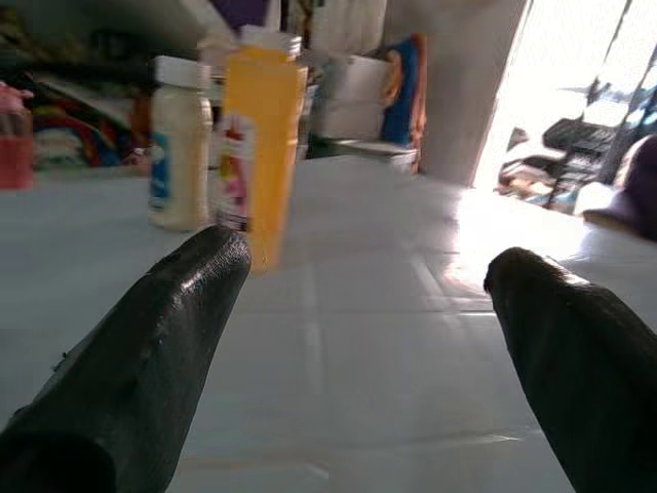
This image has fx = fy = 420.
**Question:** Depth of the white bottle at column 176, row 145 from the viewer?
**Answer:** 347 mm.

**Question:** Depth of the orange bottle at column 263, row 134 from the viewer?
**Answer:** 287 mm.

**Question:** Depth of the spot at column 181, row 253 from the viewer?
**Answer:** 84 mm.

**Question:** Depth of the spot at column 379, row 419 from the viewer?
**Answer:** 217 mm.

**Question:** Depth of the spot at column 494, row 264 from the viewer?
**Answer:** 108 mm.

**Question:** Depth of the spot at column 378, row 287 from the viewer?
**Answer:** 354 mm.

